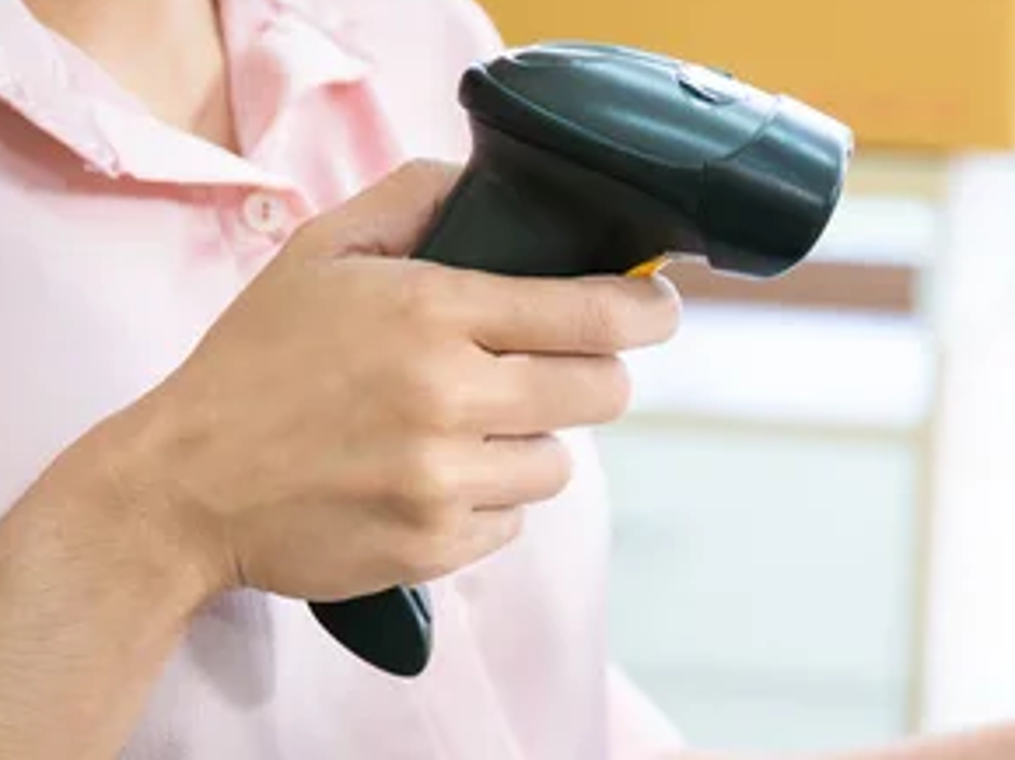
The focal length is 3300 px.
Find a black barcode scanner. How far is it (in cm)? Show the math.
Pixel: (614, 211)
Edge pixels: (313, 604), (712, 71)
Apparent size = sqrt((712 - 313)^2 + (604 - 71)^2) = 666 px
Actual size: about 17.0 cm
Distance = focal length * actual size / apparent size = 3300 * 17.0 / 666 = 84.2 cm
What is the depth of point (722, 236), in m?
0.841
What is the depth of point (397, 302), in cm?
83.2
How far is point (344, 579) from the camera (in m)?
0.852
